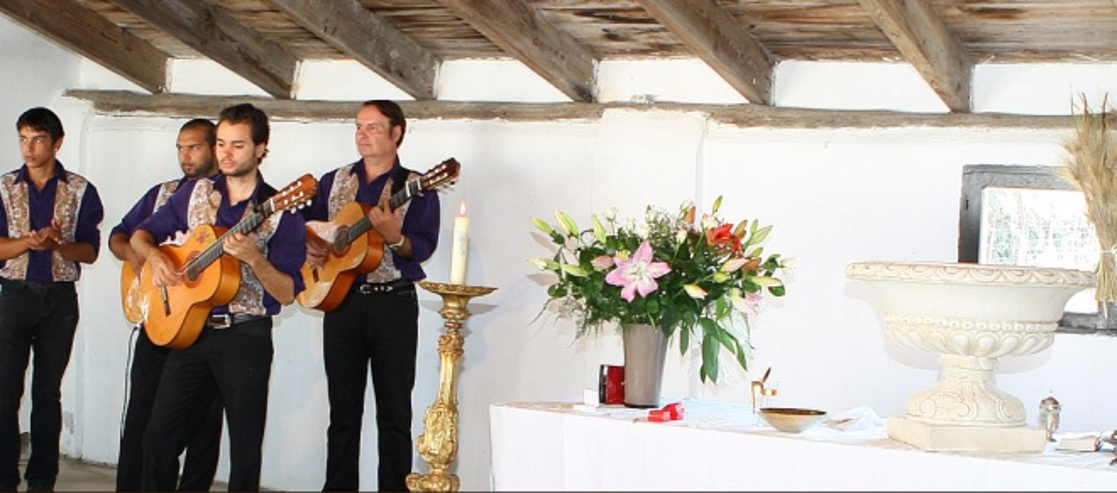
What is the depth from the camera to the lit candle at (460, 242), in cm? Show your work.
Edge pixels: (464, 200), (457, 284)
Actual span across the line of sight: about 20.1 cm
Span in pixels = sqrt((464 - 457)^2 + (284 - 200)^2) = 84 px
Focal length: about 1720 px
Distance = focal length * actual span / span in pixels = 1720 * 20.1 / 84 = 411.6 cm
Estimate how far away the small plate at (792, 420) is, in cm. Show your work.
Edge pixels: (758, 413), (826, 416)
Actual span across the line of sight: about 15.1 cm
Span in pixels = sqrt((826 - 758)^2 + (416 - 413)^2) = 68 px
Distance = focal length * actual span / span in pixels = 1720 * 15.1 / 68 = 381.9 cm
